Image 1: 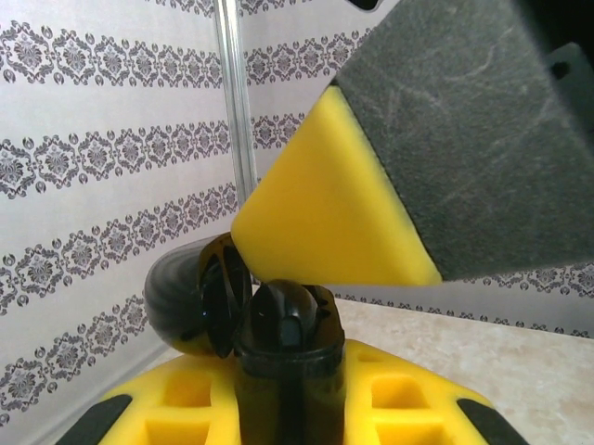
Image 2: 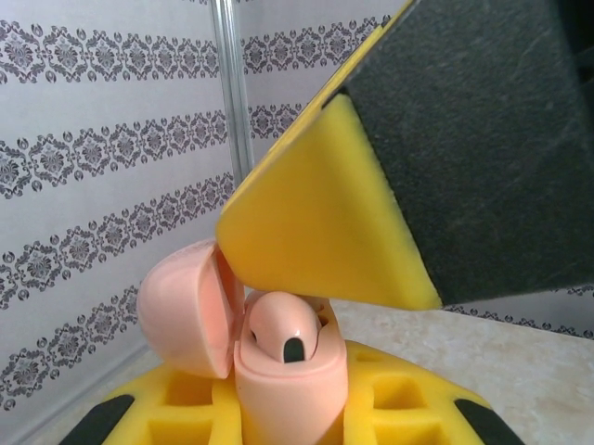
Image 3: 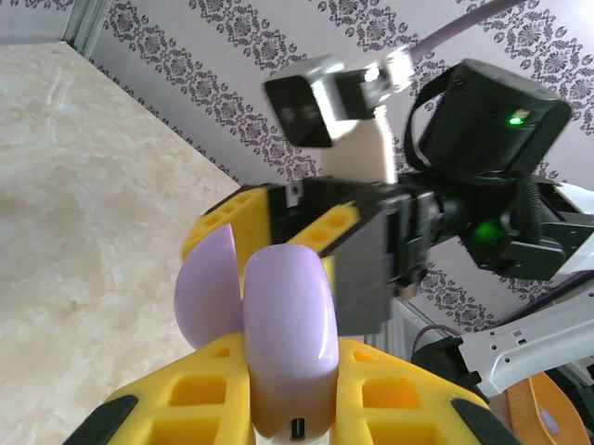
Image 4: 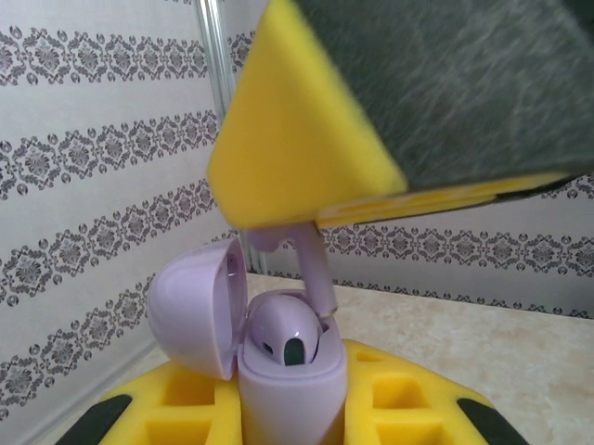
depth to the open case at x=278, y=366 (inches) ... 2.4
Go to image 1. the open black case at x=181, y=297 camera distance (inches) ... 2.6
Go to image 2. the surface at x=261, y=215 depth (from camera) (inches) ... 2.5
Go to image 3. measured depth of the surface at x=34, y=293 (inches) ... 12.9
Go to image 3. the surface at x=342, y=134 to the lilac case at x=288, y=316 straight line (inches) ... 5.2
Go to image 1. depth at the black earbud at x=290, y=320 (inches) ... 2.5
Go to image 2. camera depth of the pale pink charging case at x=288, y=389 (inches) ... 2.2
